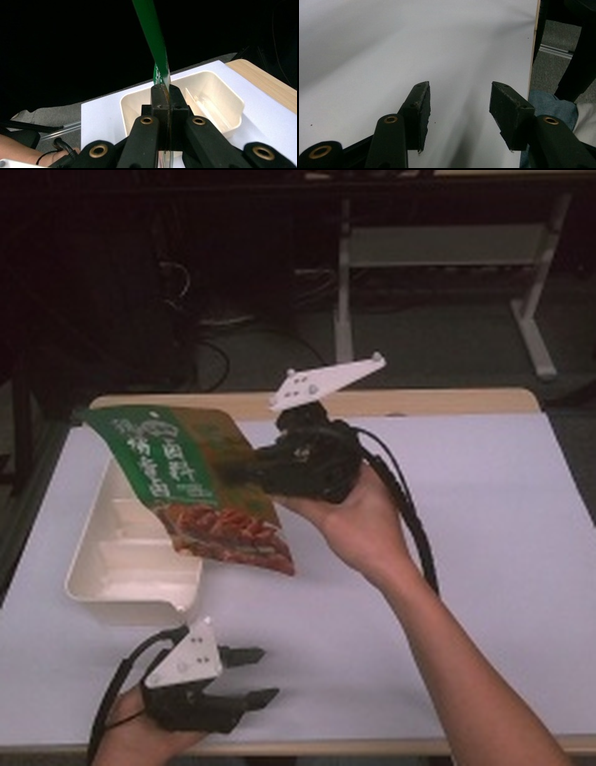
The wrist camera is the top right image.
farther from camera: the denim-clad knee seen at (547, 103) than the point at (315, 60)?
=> yes
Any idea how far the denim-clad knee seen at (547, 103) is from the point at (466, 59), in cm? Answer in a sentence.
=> distance from the denim-clad knee seen at (547, 103) to the point at (466, 59) is roughly 17.2 cm
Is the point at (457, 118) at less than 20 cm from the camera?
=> yes
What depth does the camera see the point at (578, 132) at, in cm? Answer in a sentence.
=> The estimated depth of the point at (578, 132) from the camera is 22.4 cm.
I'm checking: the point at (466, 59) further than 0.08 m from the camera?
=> yes
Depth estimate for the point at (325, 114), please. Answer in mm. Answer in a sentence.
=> In camera coordinates, the point at (325, 114) has a depth of 138 mm.
